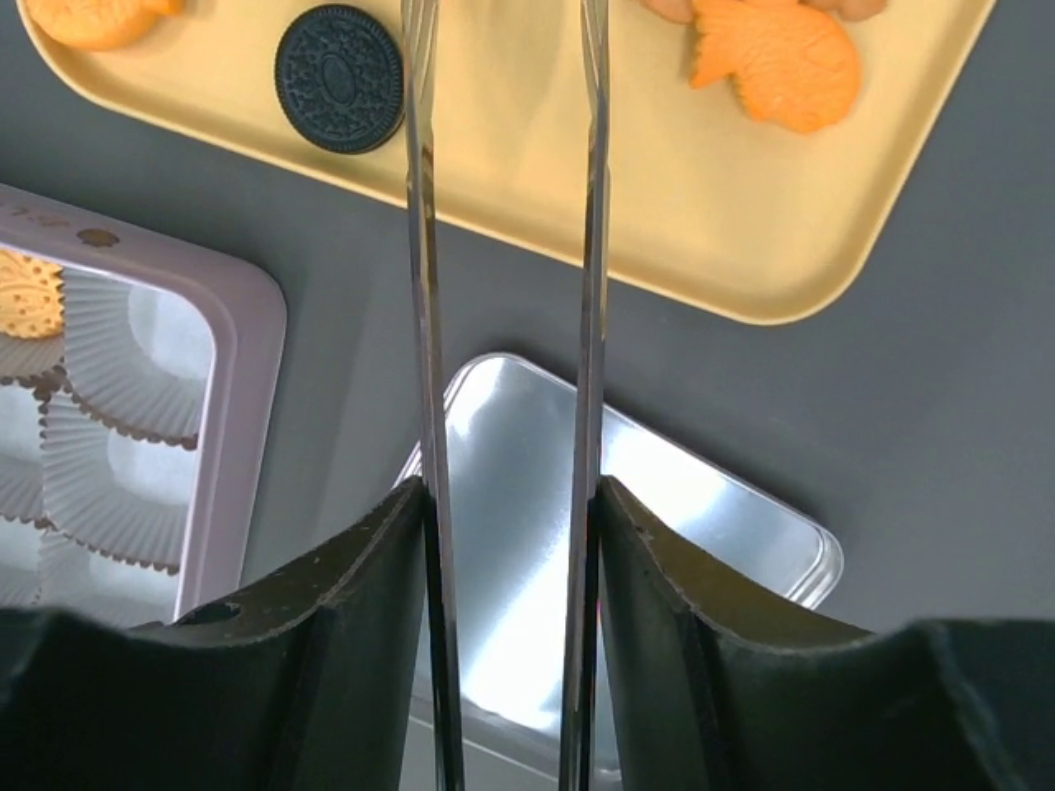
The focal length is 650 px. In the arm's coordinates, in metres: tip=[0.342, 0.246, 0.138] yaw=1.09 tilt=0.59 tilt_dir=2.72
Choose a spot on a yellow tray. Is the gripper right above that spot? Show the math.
Yellow tray: pixel (749, 221)
Where the gripper would land: (526, 368)
Error right in the picture ≈ 0.083 m
Error up in the picture ≈ 0.059 m
Picture right, in the arm's axes = (cos(yaw), sin(yaw)) = (cos(1.09), sin(1.09)) = (0.462, 0.887)
Picture up, in the arm's axes = (-sin(yaw), cos(yaw)) = (-0.887, 0.462)
Move = error right * picture right + error up * picture up = 0.083 * (0.462, 0.887) + 0.059 * (-0.887, 0.462) = (-0.014, 0.101) m
Target = tip + move = (0.342, 0.246) + (-0.014, 0.101) = (0.328, 0.347) m
Distance to move = sqrt((-0.014)^2 + 0.101^2) = 0.102 m
Lined up (within 0.02 m)? 0.102 >= 0.02, so no
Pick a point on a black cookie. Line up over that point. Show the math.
Black cookie: pixel (338, 65)
Where the gripper would land: (526, 368)
Error right in the picture ≈ -0.064 m
Error up in the picture ≈ 0.110 m
Picture right, in the arm's axes = (cos(yaw), sin(yaw)) = (cos(1.09), sin(1.09)) = (0.462, 0.887)
Picture up, in the arm's axes = (-sin(yaw), cos(yaw)) = (-0.887, 0.462)
Move = error right * picture right + error up * picture up = -0.064 * (0.462, 0.887) + 0.110 * (-0.887, 0.462) = (-0.127, -0.006) m
Target = tip + move = (0.342, 0.246) + (-0.127, -0.006) = (0.215, 0.240) m
Distance to move = sqrt((-0.127)^2 + (-0.006)^2) = 0.127 m
Lined up to begin with (within 0.02 m)? 0.127 >= 0.02, so no
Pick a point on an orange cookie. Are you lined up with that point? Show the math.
Orange cookie: pixel (86, 28)
Where the gripper would land: (526, 368)
Error right in the picture ≈ -0.147 m
Error up in the picture ≈ 0.120 m
Picture right, in the arm's axes = (cos(yaw), sin(yaw)) = (cos(1.09), sin(1.09)) = (0.462, 0.887)
Picture up, in the arm's axes = (-sin(yaw), cos(yaw)) = (-0.887, 0.462)
Move = error right * picture right + error up * picture up = -0.147 * (0.462, 0.887) + 0.120 * (-0.887, 0.462) = (-0.174, -0.075) m
Target = tip + move = (0.342, 0.246) + (-0.174, -0.075) = (0.168, 0.171) m
Distance to move = sqrt((-0.174)^2 + (-0.075)^2) = 0.189 m
Lined up (within 0.02 m)? 0.189 >= 0.02, so no
